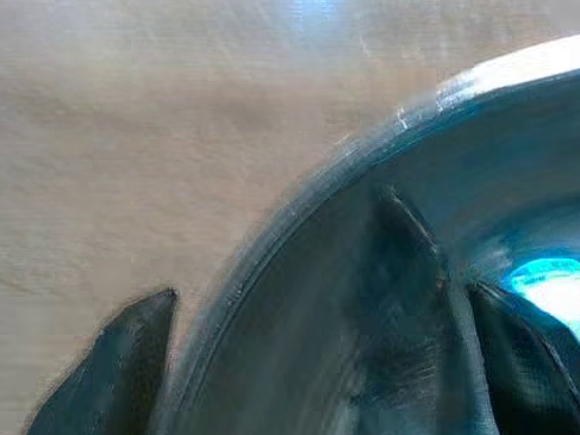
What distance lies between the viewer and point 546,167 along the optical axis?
13.2 centimetres

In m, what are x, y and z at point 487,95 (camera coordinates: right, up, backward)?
(0.051, 0.032, -0.128)

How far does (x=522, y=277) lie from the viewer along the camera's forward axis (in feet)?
0.42

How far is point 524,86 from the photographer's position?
4.93 inches

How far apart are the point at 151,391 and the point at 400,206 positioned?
0.07 meters

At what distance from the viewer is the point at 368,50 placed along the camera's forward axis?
0.778 feet

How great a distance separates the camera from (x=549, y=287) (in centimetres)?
12.9

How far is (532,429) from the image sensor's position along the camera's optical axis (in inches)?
3.22

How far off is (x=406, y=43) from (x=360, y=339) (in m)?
0.17

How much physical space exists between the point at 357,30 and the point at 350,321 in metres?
0.17

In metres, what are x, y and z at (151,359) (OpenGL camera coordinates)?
(-0.027, -0.028, -0.093)

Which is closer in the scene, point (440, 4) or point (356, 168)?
point (356, 168)

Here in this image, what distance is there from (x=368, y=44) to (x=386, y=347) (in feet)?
0.55

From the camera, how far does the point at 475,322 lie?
0.10 metres

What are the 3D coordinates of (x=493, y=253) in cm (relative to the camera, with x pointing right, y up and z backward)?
(5.5, -1.0, -13.0)

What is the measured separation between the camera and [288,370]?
0.12 m

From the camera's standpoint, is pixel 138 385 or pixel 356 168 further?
pixel 356 168

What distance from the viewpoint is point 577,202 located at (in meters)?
0.14

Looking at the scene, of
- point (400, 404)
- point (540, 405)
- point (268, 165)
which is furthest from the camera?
point (268, 165)

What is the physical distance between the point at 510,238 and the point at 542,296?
0.02m

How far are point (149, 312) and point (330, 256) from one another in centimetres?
5.2

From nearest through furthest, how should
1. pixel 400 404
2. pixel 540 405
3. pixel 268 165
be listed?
pixel 540 405
pixel 400 404
pixel 268 165

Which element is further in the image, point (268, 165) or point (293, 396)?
point (268, 165)
